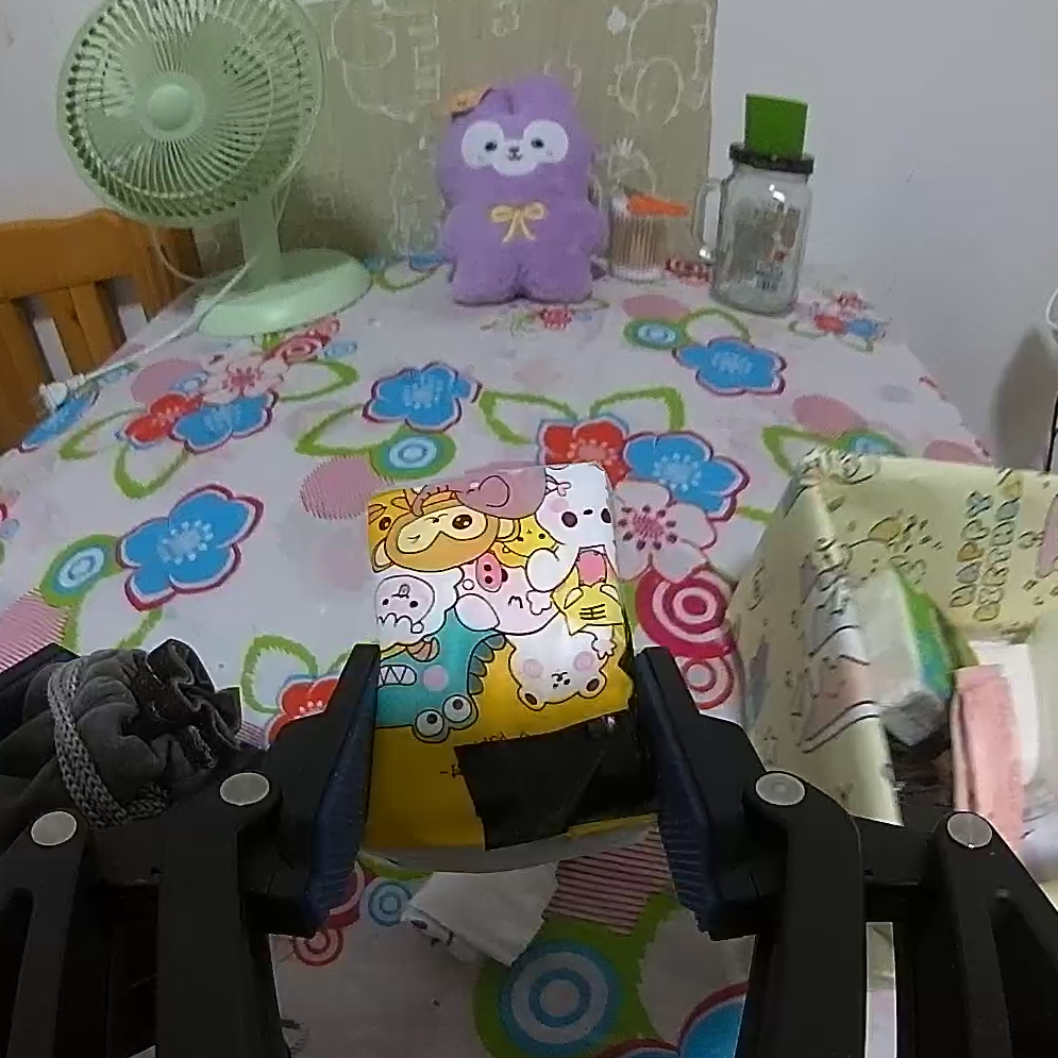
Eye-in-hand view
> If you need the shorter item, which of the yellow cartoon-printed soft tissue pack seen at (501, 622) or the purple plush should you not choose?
the purple plush
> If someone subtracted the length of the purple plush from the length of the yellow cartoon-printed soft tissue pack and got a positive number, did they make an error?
yes
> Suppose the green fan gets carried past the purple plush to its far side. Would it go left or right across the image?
right
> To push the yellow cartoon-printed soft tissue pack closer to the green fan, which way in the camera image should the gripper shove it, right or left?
left
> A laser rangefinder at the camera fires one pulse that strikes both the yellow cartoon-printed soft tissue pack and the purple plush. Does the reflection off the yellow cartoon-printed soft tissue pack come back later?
no
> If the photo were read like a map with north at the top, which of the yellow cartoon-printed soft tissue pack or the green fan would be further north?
the green fan
